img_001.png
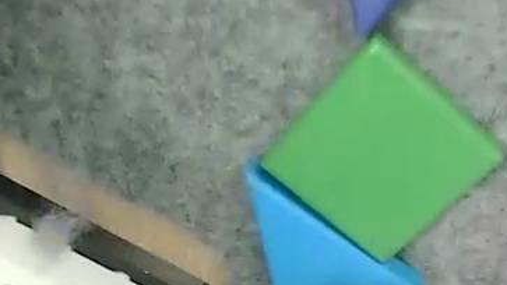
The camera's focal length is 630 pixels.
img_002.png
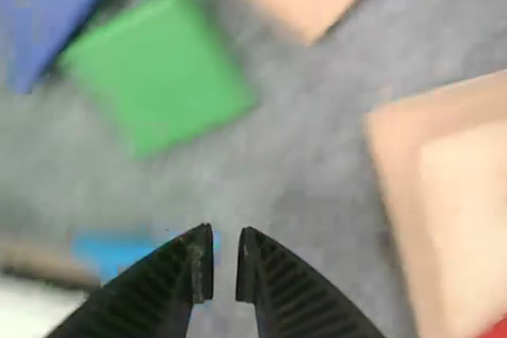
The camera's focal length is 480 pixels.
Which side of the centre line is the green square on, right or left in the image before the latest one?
right
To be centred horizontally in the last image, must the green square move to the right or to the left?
right
